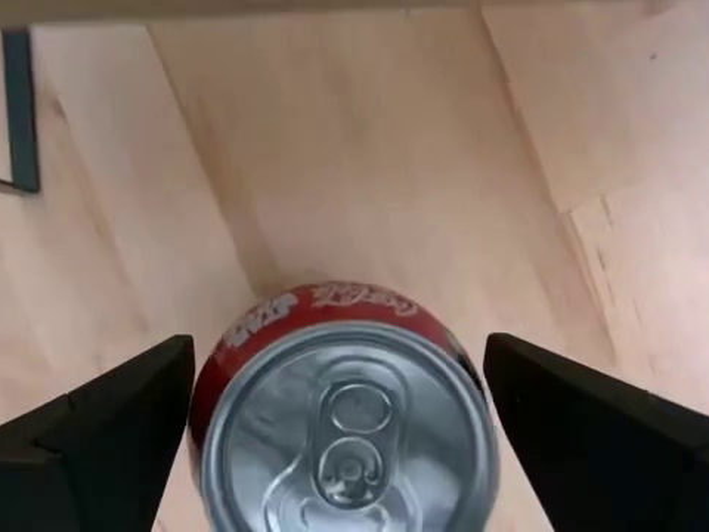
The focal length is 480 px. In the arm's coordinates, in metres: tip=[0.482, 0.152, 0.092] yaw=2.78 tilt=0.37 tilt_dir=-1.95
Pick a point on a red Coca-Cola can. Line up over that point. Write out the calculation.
Red Coca-Cola can: at (341, 433)
Going straight down, the gripper lands at: (348, 348)
Offset right in the picture ~ -0.003 m
Offset up in the picture ~ -0.011 m
Picture right, in the arm's axes = (cos(yaw), sin(yaw)) = (cos(2.78), sin(2.78)) = (-0.935, 0.354)
Picture up, in the arm's axes = (-sin(yaw), cos(yaw)) = (-0.354, -0.935)
Move = offset right * picture right + offset up * picture up = -0.003 * (-0.935, 0.354) + (-0.011) * (-0.354, -0.935) = (0.007, 0.009) m
Target = tip + move = (0.482, 0.152) + (0.007, 0.009) = (0.489, 0.161) m
Distance to move = sqrt(0.007**2 + 0.009**2) = 0.011 m
Lined up before the move (within 0.02 m)? 0.011 < 0.02, so yes
